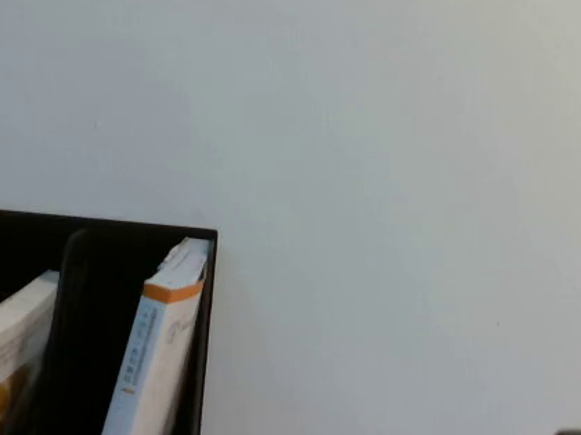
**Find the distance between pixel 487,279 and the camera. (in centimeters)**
Around 60.0 cm.

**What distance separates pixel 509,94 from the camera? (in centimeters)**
Around 59.4 cm.

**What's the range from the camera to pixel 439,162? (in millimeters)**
Around 595 mm.

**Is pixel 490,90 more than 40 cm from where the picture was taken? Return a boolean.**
True

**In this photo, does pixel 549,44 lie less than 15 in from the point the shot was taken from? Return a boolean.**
False

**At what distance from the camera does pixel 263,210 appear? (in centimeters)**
Around 59.3 cm.

